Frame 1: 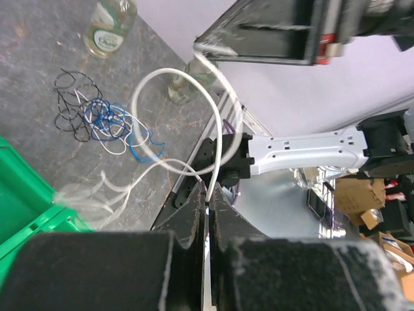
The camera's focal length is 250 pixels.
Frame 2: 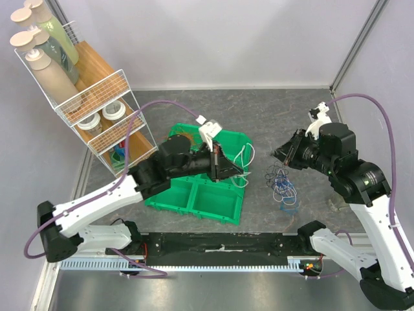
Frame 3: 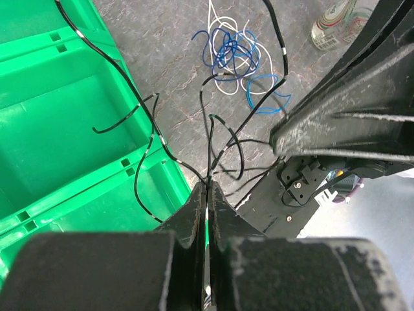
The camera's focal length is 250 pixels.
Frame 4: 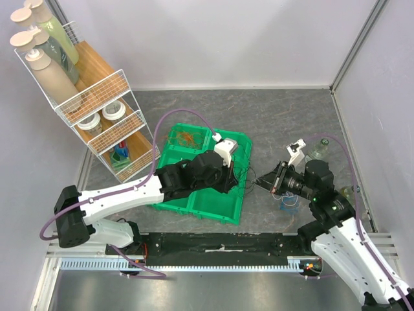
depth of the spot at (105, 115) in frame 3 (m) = 0.300
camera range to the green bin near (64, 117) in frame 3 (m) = 0.282
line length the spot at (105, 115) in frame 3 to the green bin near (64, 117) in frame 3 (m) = 0.043
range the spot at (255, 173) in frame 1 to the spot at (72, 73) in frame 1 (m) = 0.373
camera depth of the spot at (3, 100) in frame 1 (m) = 0.366
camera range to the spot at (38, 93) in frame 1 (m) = 0.400
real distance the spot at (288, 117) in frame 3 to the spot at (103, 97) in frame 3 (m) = 0.235
